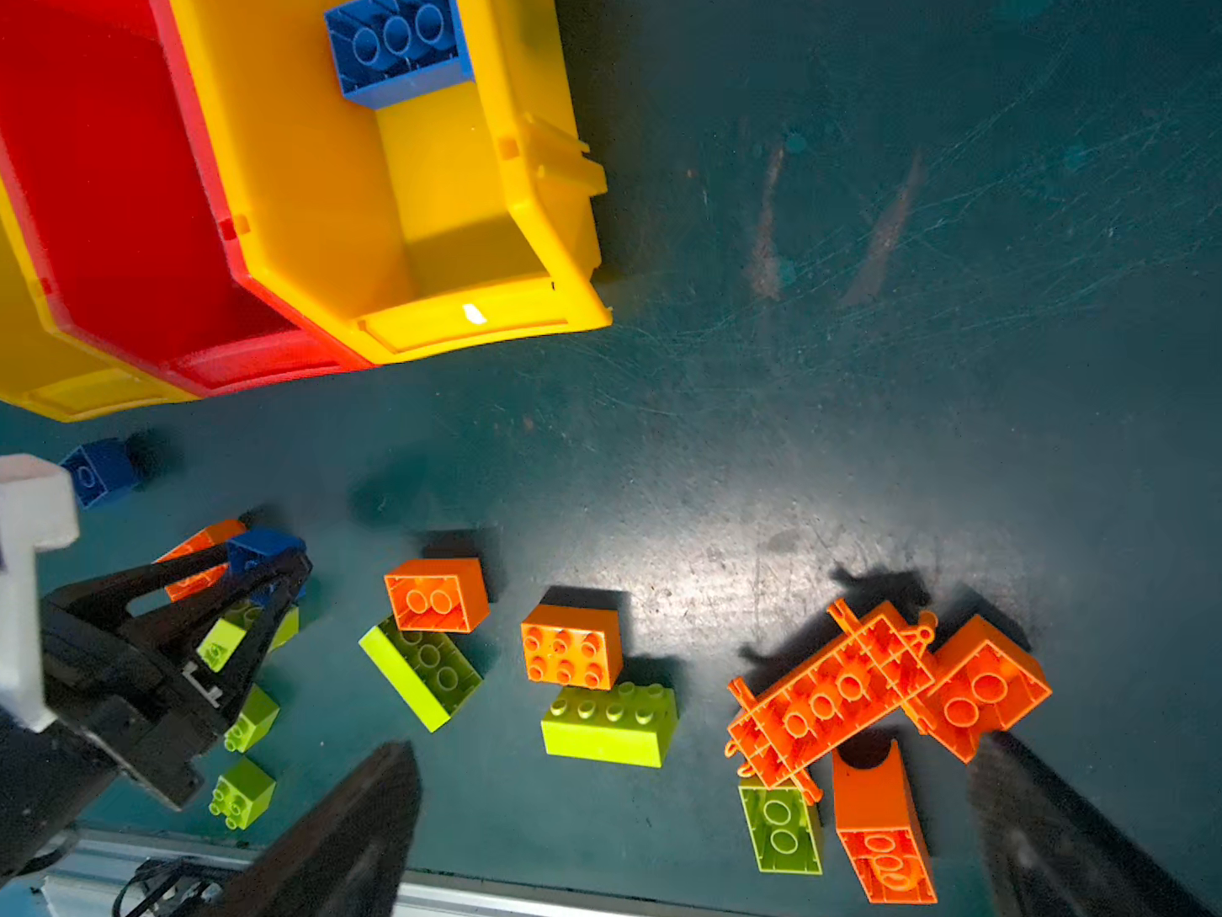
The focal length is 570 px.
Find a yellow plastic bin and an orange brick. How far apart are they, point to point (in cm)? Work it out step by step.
Yellow plastic bin: pixel (38, 371), depth ≈ 32.2 cm
Orange brick: pixel (436, 589), depth ≈ 30.7 cm
Offset in the image plane ≈ 25.9 cm
Depth offset = 32.2 - 30.7 = 1.5 cm
Distance = √(offset in the image plane² + depth offset²) = √(25.9² + 1.5²) = 25.9 cm
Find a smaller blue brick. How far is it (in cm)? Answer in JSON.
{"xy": [99, 466], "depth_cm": 35.9}
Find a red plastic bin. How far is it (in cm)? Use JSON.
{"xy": [60, 52], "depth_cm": 25.2}
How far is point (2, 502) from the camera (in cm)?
18.9
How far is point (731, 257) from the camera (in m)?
0.24
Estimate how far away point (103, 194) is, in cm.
26.3
